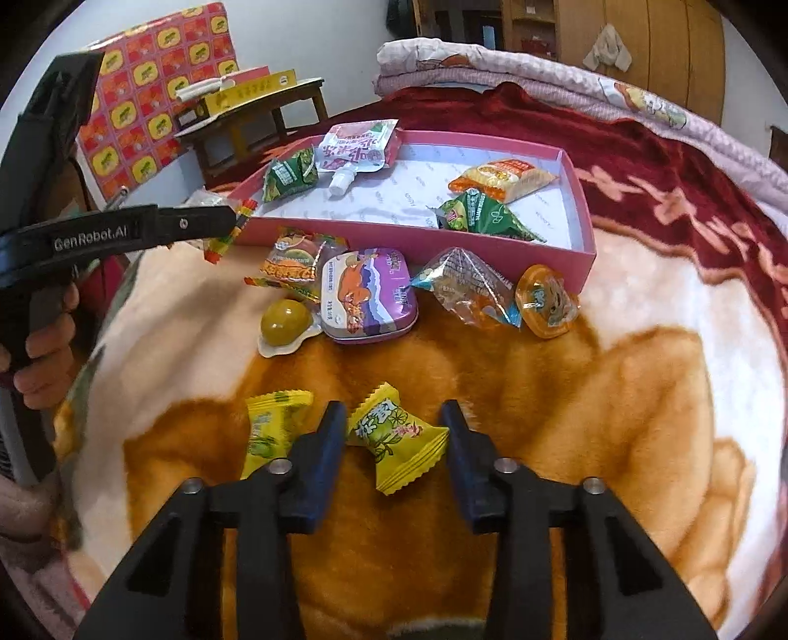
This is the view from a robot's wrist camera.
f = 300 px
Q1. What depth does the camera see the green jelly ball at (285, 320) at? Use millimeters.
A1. 150 millimeters from the camera.

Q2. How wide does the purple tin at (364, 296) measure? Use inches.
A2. roughly 1.9 inches

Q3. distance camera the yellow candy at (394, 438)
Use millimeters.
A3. Approximately 105 millimeters.

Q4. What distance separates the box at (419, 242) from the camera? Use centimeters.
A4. The camera is 16.0 centimeters from the box at (419, 242).

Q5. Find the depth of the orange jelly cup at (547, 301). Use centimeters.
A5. Looks like 13.5 centimeters.

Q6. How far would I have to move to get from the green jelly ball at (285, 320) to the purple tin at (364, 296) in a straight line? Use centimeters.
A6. It comes to 4.3 centimeters.

